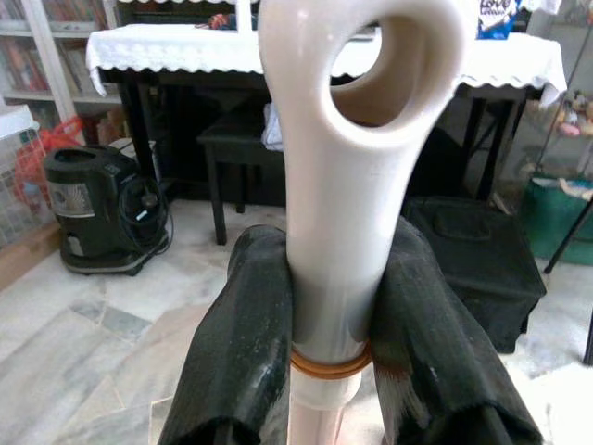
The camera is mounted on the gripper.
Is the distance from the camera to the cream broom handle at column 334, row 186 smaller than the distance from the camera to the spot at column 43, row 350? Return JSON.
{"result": true}
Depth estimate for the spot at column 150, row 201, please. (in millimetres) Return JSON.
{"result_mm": 1263}
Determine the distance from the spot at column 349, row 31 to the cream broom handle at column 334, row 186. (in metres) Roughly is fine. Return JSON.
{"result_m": 0.03}
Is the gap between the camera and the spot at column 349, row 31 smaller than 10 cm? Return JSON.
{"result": true}
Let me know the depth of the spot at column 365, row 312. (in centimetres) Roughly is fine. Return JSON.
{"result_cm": 8}
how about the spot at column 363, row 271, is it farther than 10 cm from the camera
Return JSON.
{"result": false}
